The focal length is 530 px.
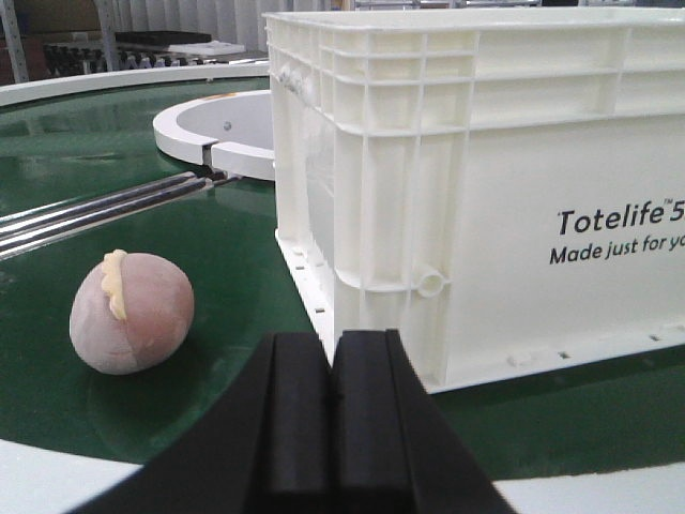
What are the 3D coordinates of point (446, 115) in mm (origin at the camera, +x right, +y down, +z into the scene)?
(62, -62, 274)

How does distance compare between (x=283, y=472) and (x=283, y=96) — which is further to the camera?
(x=283, y=96)

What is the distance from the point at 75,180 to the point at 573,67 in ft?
2.26

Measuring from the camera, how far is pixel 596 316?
360mm

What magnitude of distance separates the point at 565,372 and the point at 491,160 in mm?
162

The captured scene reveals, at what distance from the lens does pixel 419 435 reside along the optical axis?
0.08m

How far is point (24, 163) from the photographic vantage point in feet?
2.75

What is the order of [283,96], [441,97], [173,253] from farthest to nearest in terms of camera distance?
[173,253] > [283,96] > [441,97]

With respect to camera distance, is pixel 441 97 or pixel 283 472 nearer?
pixel 283 472

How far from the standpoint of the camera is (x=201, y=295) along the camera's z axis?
1.511 ft

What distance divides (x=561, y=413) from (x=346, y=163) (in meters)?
0.20

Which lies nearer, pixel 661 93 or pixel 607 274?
pixel 661 93

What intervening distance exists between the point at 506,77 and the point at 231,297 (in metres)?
0.29

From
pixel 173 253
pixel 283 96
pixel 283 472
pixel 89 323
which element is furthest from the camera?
pixel 173 253

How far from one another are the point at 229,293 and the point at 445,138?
0.843ft

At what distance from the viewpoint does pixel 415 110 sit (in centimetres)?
26.6

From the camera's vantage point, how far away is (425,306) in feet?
1.05

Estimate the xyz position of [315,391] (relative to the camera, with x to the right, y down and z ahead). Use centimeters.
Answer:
(-0.2, 2.6, 9.0)

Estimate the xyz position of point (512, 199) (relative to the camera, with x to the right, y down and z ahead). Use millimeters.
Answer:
(105, -20, 302)

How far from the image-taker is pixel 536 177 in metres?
0.30

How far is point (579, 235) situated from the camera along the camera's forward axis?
0.32 metres

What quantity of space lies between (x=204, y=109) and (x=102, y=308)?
843 millimetres

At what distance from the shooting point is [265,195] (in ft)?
2.28
